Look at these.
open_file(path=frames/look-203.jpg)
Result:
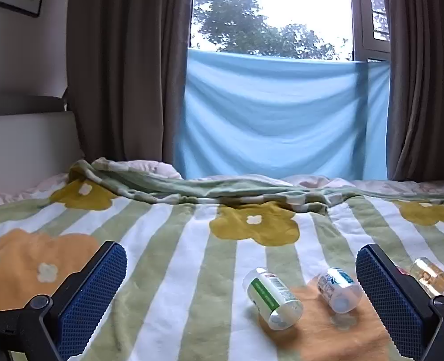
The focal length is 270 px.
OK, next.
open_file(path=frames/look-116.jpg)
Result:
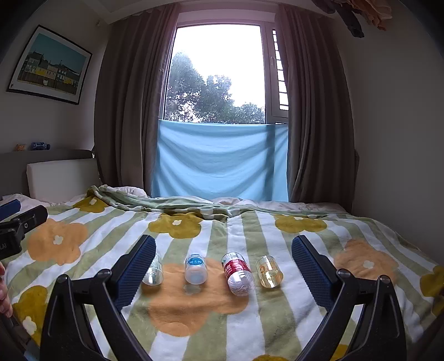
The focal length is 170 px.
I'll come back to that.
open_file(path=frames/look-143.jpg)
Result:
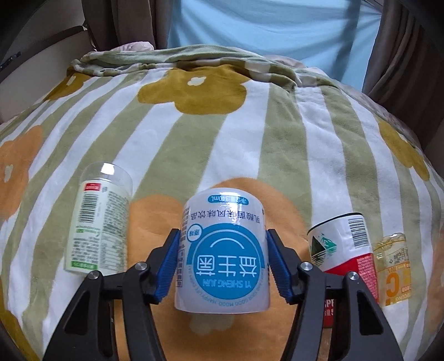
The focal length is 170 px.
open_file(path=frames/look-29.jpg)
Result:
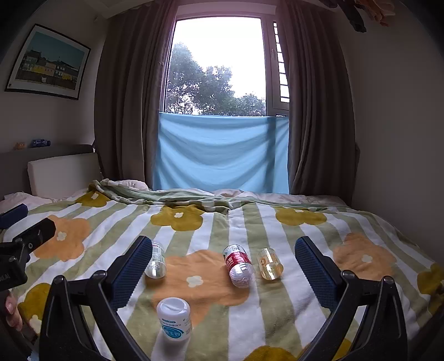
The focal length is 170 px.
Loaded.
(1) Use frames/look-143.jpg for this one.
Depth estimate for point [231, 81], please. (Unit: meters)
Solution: 0.320
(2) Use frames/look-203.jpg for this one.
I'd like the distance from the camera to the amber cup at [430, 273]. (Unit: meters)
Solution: 0.386
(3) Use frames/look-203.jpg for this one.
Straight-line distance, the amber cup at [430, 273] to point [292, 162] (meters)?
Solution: 0.976
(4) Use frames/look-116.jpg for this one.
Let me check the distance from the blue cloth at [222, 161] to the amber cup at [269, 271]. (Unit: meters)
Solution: 1.027
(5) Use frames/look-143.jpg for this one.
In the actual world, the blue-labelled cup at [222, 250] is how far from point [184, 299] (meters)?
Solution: 0.036
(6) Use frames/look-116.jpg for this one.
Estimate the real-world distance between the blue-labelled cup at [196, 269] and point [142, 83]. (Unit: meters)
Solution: 1.275
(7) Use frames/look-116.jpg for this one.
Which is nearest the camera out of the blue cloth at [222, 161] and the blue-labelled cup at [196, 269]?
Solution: blue-labelled cup
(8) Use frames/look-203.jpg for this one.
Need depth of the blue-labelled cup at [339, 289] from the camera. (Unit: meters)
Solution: 0.400
